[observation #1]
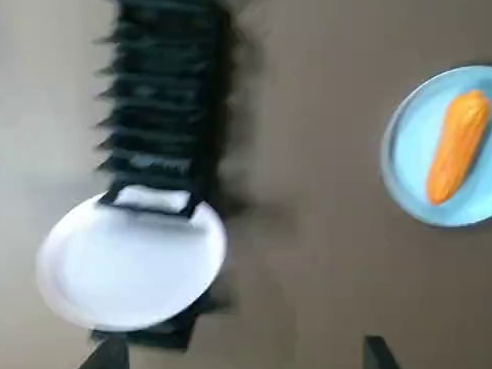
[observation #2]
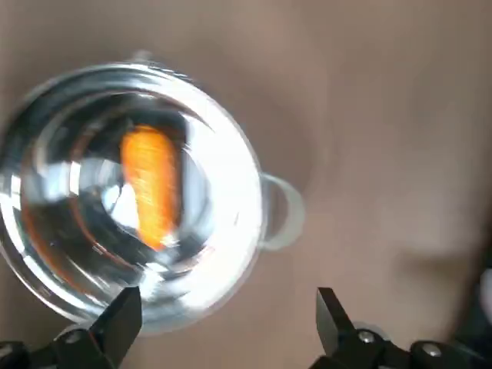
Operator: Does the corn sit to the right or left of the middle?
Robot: left
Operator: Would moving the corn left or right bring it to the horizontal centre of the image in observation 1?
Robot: left
